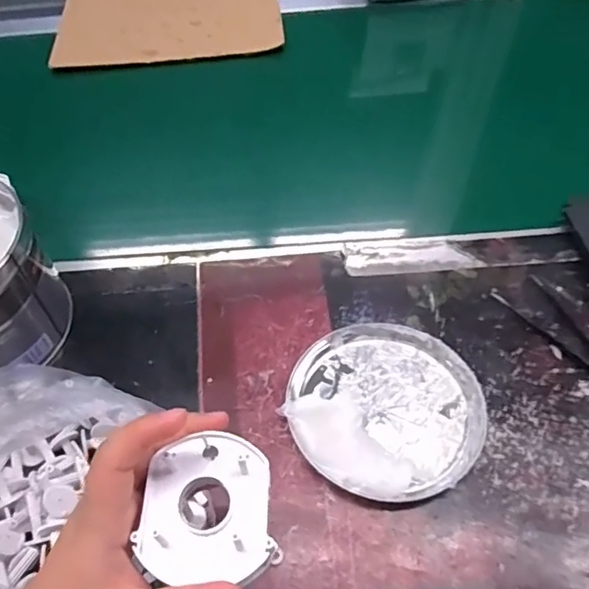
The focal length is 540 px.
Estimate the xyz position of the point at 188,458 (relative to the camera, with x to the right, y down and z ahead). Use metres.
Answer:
(-0.052, 0.080, 0.252)

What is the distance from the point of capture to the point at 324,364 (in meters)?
0.40

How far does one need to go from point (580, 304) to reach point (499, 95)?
0.55 meters

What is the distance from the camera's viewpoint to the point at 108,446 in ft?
0.72

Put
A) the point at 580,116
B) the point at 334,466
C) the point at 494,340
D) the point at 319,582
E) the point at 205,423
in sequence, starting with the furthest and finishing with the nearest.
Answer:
the point at 580,116
the point at 494,340
the point at 334,466
the point at 319,582
the point at 205,423

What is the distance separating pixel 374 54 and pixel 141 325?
1.800 ft

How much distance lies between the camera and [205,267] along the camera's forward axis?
1.506 ft

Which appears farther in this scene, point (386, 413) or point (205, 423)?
point (386, 413)

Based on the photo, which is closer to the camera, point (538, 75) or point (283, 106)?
point (538, 75)

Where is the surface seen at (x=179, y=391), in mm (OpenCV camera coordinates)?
(-86, 73, 389)

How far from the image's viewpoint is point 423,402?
1.259 feet

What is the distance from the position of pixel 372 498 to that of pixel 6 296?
0.27 meters

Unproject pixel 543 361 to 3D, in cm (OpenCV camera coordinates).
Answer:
(17.6, 5.1, 40.8)

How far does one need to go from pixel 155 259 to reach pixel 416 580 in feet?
1.02

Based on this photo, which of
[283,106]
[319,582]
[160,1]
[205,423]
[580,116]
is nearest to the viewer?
[205,423]

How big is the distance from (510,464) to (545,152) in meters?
0.64

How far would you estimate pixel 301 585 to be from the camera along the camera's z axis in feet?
1.01

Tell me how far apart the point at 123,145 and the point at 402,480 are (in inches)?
25.98

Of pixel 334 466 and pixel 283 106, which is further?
pixel 283 106

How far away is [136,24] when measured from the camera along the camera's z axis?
0.72 m

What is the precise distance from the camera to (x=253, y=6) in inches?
28.99

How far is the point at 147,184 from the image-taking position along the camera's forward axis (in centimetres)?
87.3

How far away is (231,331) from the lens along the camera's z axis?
16.40 inches
